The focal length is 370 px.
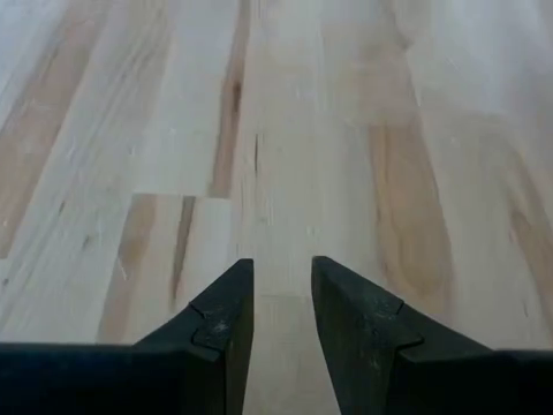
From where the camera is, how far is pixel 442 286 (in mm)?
148

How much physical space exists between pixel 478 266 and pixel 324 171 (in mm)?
73

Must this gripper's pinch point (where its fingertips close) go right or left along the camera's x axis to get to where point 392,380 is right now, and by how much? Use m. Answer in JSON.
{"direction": "right", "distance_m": 0.018}

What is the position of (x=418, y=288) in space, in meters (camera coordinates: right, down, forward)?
(0.054, 0.031, 0.147)

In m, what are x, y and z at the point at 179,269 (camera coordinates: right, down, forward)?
(-0.038, 0.024, 0.143)

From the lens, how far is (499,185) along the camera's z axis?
17.5 centimetres

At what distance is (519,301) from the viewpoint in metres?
0.15

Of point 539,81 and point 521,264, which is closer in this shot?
point 521,264

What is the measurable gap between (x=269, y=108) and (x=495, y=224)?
0.12 m

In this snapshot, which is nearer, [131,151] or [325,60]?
[131,151]

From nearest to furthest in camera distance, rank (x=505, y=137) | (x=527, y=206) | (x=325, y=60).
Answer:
1. (x=527, y=206)
2. (x=505, y=137)
3. (x=325, y=60)

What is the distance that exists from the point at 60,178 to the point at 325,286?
133mm

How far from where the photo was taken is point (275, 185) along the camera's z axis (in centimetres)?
16.7

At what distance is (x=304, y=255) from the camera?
0.15 meters

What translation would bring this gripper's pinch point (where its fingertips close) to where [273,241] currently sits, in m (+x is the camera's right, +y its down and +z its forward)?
(-0.002, -0.006, 0.042)

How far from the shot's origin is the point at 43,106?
18.2cm

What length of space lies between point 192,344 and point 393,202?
0.13m

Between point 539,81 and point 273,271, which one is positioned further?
point 539,81

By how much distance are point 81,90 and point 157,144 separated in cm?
5.9

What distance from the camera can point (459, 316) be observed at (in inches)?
5.60

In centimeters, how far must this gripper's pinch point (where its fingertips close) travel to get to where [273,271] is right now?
3.6

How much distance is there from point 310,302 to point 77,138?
13.2 cm

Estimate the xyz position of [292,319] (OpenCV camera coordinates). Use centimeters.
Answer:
(0.5, 4.1, 13.6)

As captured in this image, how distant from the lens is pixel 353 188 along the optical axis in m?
0.17

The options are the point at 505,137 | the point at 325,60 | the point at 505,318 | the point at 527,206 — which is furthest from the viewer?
the point at 325,60

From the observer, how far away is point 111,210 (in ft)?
0.50

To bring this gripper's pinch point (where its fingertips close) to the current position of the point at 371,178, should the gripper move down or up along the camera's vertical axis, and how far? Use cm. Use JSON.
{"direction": "up", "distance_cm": 3.3}
